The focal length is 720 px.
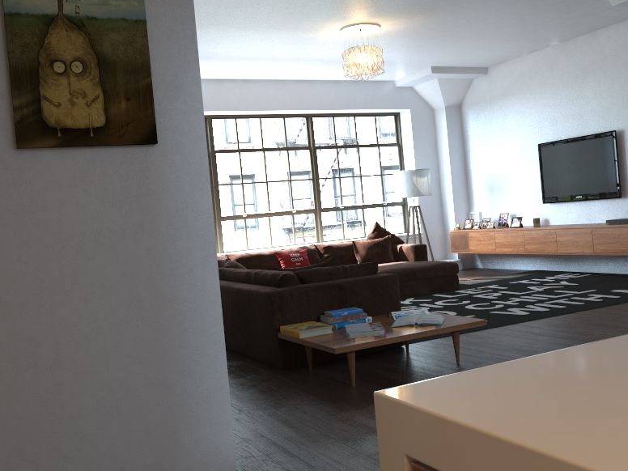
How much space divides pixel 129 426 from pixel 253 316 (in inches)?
105

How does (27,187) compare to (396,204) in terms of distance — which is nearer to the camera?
(27,187)

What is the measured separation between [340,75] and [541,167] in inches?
122

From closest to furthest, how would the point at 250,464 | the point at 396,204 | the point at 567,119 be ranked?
the point at 250,464
the point at 567,119
the point at 396,204

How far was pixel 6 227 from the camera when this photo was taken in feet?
7.76

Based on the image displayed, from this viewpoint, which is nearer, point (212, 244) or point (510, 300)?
point (212, 244)

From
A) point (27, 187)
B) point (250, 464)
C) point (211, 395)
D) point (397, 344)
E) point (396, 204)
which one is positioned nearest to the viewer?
point (27, 187)

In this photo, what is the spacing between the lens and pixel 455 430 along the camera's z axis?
58 centimetres

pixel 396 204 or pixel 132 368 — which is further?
pixel 396 204

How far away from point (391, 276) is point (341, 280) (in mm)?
396

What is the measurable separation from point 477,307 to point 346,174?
4.47 meters

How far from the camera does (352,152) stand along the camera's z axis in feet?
36.2

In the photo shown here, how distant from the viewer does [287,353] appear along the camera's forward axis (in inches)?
194

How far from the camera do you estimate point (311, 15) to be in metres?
7.01

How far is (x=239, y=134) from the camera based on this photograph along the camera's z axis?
10.3 metres

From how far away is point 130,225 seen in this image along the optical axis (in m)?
2.53

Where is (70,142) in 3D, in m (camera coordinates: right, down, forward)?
(-0.81, -0.31, 2.42)

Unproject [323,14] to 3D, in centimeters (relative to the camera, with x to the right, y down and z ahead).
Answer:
(9, -216, 698)

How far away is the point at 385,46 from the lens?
28.1 ft

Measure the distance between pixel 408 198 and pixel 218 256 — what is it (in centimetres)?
378

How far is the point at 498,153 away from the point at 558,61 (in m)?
1.70

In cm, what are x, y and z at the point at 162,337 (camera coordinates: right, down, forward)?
(-54, 36, 257)

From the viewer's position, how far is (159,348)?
8.43 ft
